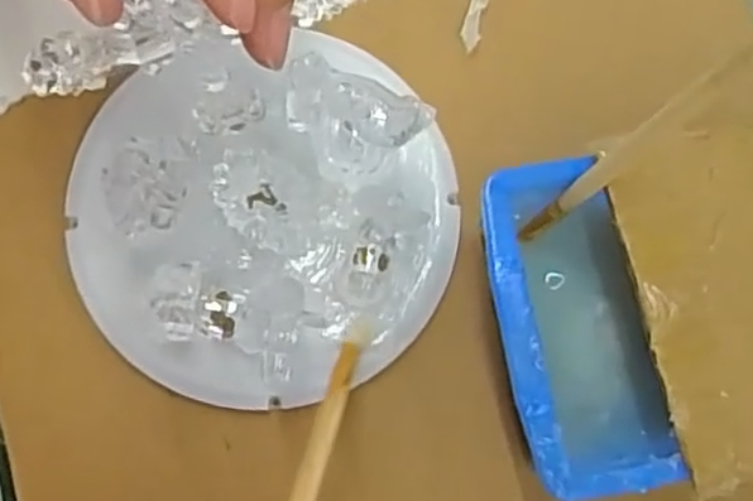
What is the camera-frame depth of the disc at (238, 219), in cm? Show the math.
Edges: (65, 219), (460, 219)
Actual size across the line of sight ≈ 13.0 cm
Size in the image = 460 − 65 = 395 px
Focal length ≈ 850 px
Distance from the camera = focal length × actual size ÷ size in the image = 850 × 13.0 ÷ 395 = 28.0 cm
